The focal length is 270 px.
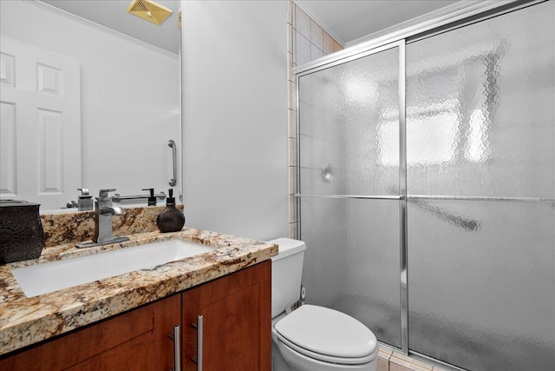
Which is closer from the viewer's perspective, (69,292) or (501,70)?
(69,292)

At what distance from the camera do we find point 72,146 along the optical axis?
3.00 feet

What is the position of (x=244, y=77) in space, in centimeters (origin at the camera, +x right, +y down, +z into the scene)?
(-19, -62, 155)

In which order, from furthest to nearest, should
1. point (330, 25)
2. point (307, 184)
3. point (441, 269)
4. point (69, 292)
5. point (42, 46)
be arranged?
point (330, 25), point (307, 184), point (441, 269), point (42, 46), point (69, 292)

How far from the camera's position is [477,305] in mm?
1283

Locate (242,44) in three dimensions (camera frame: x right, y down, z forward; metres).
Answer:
(-0.20, -0.80, 1.55)

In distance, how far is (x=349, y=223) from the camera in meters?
1.67

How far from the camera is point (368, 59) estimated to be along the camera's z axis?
1582 millimetres

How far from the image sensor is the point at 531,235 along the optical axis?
117 centimetres

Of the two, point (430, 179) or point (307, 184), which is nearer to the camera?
point (430, 179)

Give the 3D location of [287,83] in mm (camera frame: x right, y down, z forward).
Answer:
(70, -708, 1884)

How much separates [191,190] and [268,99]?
816mm

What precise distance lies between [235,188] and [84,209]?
0.71 m

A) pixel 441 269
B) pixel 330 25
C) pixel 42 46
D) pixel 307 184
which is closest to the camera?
pixel 42 46

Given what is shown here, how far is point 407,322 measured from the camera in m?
1.45

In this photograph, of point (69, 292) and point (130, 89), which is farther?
point (130, 89)

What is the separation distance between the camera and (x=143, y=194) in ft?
3.66

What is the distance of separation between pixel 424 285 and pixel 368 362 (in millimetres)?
584

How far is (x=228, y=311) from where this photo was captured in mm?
721

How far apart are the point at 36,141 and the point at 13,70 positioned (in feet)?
0.69

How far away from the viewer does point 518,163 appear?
1.18 meters

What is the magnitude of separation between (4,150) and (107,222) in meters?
0.35

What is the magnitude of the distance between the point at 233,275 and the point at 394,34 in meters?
1.49
